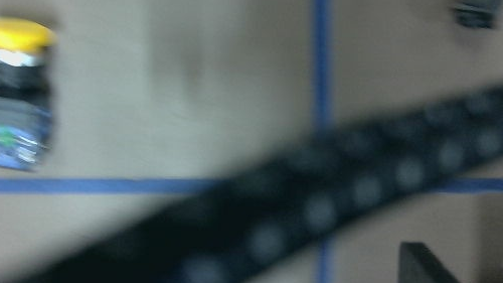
How distant is the yellow button at (4, 32) from the gripper fingertips in centimeters? Tell me briefly. Distance is 17.6 centimeters.
